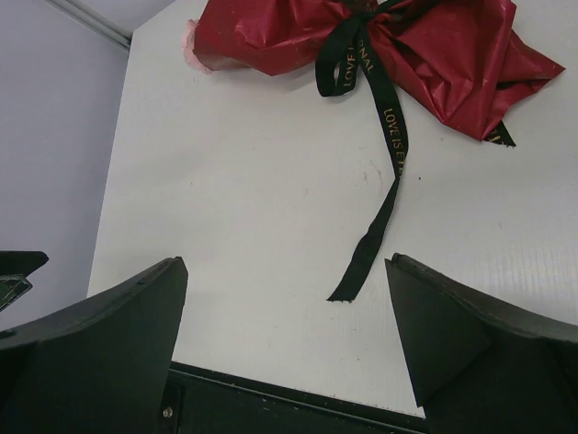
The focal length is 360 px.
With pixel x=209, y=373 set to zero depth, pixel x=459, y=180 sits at -5.0 in.
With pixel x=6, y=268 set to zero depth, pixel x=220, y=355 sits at 3.9 in.
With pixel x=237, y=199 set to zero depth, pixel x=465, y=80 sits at -7.4 in.
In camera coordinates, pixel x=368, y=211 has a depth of 15.0 in.
